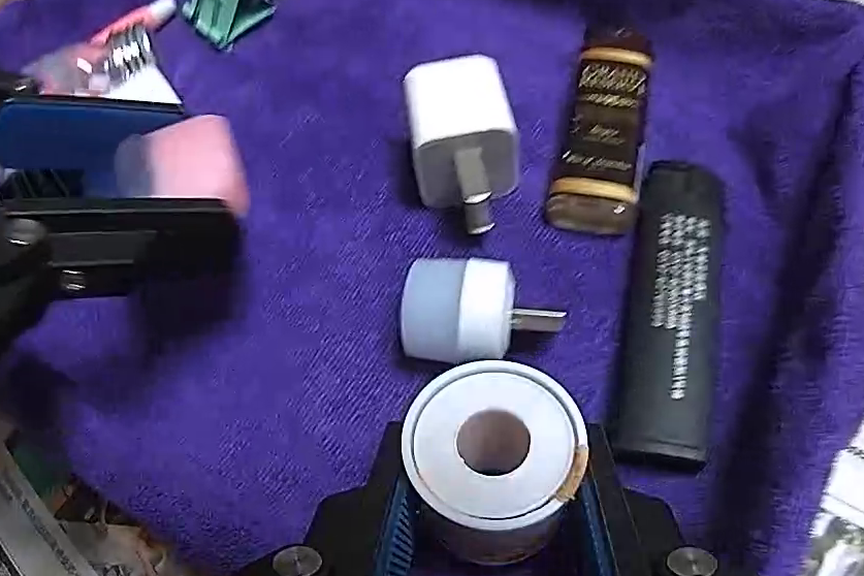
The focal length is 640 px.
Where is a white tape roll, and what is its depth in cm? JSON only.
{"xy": [490, 437], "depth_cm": 10.5}
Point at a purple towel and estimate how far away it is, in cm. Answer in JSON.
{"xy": [215, 409], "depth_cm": 14.2}
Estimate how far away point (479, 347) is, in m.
0.13
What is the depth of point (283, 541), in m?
0.13
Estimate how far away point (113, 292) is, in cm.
10.2
